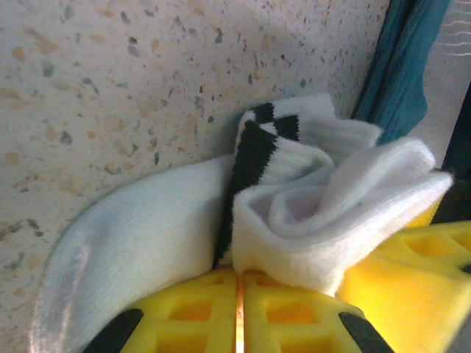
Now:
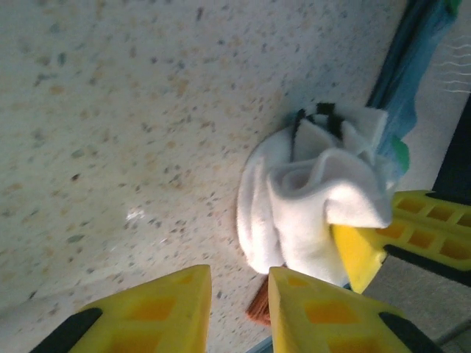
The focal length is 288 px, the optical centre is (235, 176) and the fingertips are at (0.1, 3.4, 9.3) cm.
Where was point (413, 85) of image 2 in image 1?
[424, 60]
